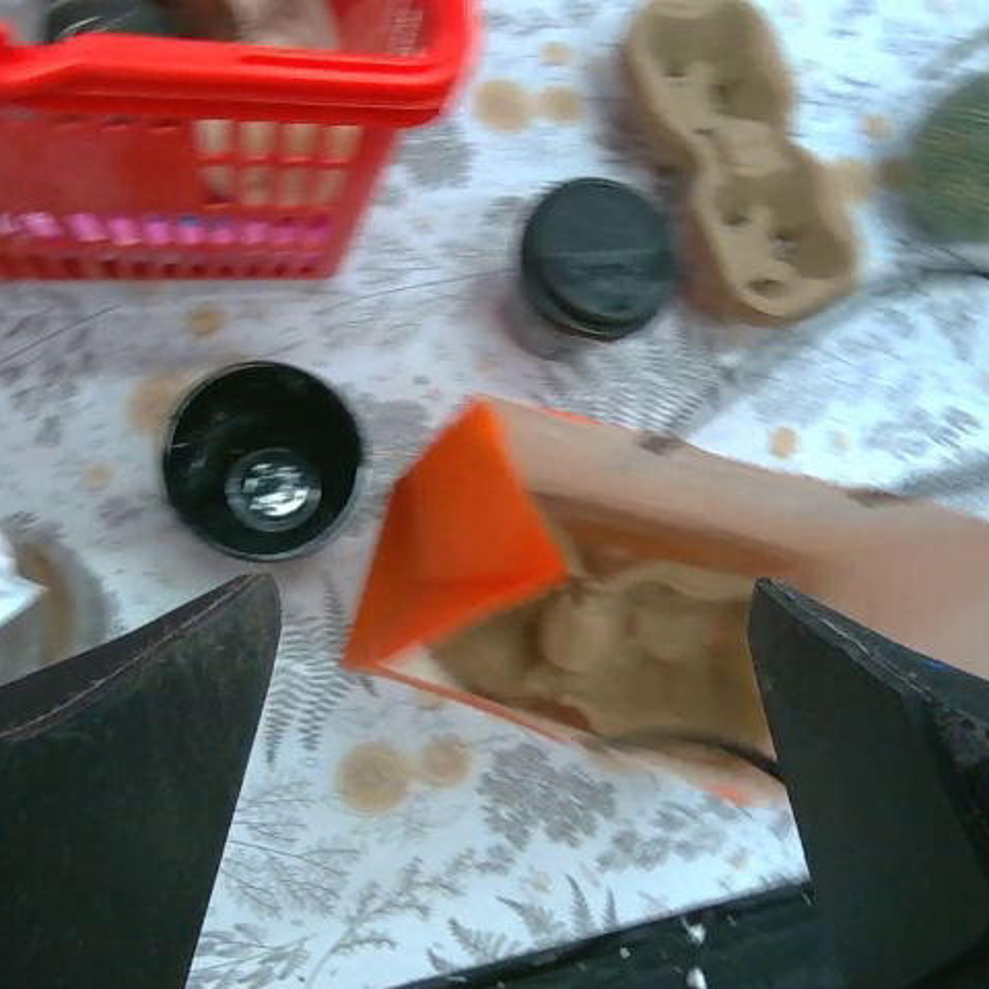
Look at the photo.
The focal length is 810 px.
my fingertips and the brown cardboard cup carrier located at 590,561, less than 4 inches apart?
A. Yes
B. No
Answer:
B
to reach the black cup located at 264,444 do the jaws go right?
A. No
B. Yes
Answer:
A
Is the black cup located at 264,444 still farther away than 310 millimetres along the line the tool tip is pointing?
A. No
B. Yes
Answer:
A
